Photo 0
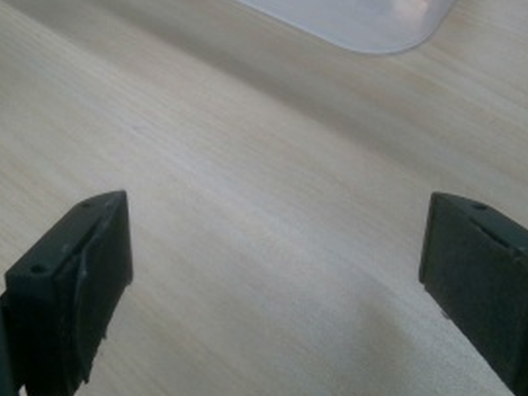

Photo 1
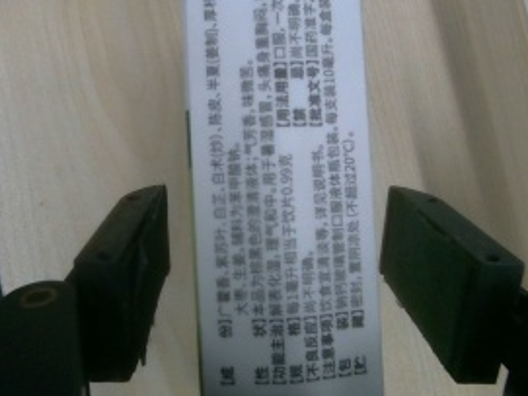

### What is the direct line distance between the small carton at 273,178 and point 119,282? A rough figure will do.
1 inch

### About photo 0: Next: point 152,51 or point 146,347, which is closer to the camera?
point 146,347

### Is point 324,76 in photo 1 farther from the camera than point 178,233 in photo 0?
no

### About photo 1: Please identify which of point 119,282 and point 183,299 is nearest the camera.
point 119,282

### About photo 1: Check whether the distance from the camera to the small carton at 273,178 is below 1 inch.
no

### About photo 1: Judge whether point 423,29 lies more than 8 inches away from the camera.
no

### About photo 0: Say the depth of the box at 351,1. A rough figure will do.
7 inches

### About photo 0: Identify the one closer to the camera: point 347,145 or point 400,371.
point 400,371

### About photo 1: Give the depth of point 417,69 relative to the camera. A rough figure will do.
6 inches

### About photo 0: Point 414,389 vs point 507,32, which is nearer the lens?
point 414,389

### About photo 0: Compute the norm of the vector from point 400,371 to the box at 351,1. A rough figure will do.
6 inches

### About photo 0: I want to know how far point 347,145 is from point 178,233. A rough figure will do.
3 inches

